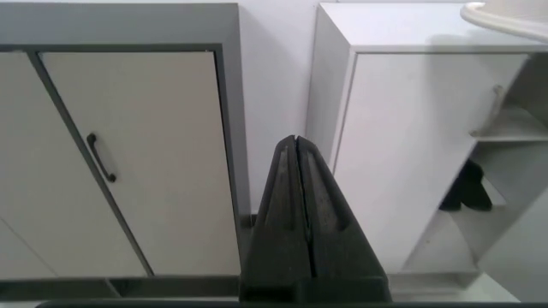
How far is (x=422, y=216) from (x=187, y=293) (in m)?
0.61

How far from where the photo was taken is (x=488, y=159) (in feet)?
2.20

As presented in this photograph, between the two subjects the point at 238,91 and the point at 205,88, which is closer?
the point at 205,88

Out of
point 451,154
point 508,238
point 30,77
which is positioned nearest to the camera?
point 30,77

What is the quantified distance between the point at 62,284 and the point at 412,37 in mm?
918

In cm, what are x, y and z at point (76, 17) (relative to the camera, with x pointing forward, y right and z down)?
(41.7, -29.7, -21.2)

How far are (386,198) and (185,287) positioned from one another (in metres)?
0.55

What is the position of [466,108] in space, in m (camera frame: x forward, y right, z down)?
(0.392, 0.275, -0.070)

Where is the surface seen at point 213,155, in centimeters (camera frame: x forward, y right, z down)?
(43.1, -9.2, -0.4)

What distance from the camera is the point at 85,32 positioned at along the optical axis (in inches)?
13.96

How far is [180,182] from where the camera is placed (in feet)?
1.53

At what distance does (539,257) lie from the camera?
56.1cm

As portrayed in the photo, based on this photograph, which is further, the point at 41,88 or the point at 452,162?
the point at 452,162

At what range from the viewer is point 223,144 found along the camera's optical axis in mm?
419

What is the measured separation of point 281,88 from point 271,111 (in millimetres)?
63

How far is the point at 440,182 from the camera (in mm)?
485

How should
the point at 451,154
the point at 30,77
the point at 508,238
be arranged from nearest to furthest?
the point at 30,77, the point at 451,154, the point at 508,238

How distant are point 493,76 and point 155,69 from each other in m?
0.44

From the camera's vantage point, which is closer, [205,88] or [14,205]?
[205,88]

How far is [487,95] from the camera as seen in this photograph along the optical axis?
1.245ft

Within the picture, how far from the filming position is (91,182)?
17.96 inches

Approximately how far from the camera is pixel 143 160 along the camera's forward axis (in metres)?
0.43

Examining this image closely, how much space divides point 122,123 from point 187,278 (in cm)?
47.2
